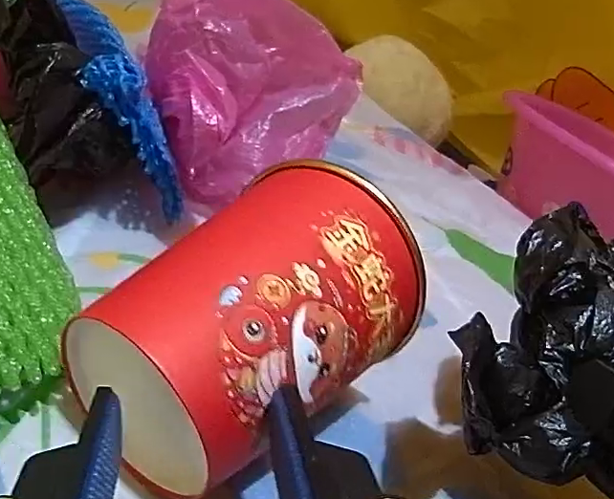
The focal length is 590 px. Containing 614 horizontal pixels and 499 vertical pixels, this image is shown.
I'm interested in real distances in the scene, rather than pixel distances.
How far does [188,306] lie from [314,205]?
4.9cm

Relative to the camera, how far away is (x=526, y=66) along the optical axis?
699mm

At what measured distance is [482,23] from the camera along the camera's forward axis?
0.712 metres

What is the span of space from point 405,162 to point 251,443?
1.033ft

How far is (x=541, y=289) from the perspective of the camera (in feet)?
0.544

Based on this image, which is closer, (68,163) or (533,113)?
(68,163)

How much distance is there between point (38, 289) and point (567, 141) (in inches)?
13.59

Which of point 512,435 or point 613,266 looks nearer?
point 512,435

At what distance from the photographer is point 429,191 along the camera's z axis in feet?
1.263

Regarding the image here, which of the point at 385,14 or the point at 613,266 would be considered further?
the point at 385,14

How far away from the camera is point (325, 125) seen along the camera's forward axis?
0.268m

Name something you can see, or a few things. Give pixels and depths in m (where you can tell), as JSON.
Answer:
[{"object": "pink plastic bag", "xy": [243, 94]}, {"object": "red paper cup", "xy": [272, 314], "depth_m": 0.130}]

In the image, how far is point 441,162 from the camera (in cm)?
44.0

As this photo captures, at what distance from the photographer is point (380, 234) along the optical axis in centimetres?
15.5

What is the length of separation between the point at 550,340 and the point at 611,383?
23mm

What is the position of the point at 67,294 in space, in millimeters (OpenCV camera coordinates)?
(-66, 13, 151)

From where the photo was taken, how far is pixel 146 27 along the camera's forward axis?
1.437 feet

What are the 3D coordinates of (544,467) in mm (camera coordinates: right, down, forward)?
(68, 59, 145)
